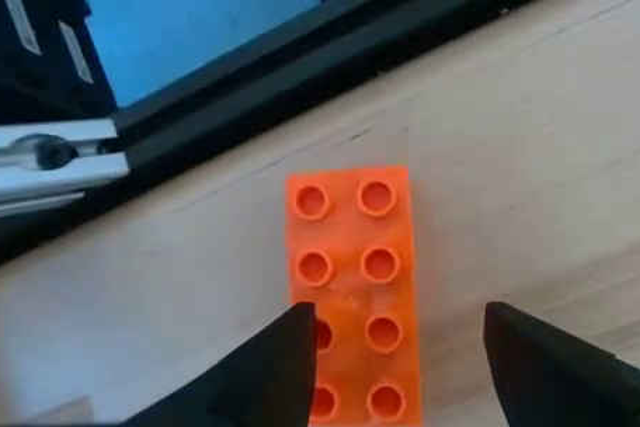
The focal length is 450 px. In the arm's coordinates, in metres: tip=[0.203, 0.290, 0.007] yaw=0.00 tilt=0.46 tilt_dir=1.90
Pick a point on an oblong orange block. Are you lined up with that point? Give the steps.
Oblong orange block: pixel (352, 281)
Where the gripper would land: (410, 327)
Error right in the image ≈ -0.013 m
Error up in the image ≈ 0.011 m
Image right, in the arm's axes = (cos(yaw), sin(yaw)) = (cos(0.00), sin(0.00)) = (1.000, 0.000)
Image up, in the arm's axes = (-sin(yaw), cos(yaw)) = (0.000, 1.000)
Move = error right × image right + error up × image up = -0.013 × (1.000, 0.000) + 0.011 × (0.000, 1.000) = (-0.013, 0.011) m
Target = tip + move = (0.203, 0.290) + (-0.013, 0.011) = (0.190, 0.301) m
Length of the move = √((-0.013)² + 0.011²) = 0.017 m
Lined up (within 0.02 m)? 0.017 < 0.02, so yes
